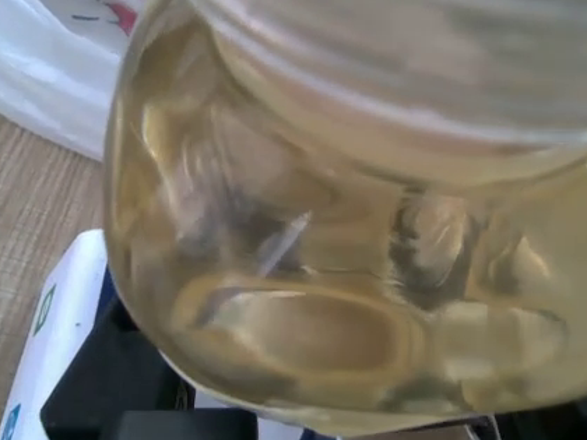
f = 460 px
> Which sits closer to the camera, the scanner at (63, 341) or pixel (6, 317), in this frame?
The scanner at (63, 341).
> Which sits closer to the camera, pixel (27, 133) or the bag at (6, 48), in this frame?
The bag at (6, 48).
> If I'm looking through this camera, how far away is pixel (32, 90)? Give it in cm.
22.1cm.
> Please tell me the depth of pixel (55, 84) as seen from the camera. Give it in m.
0.214m.
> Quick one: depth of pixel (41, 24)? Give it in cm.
19.7cm.
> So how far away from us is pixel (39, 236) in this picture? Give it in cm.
21.9cm.
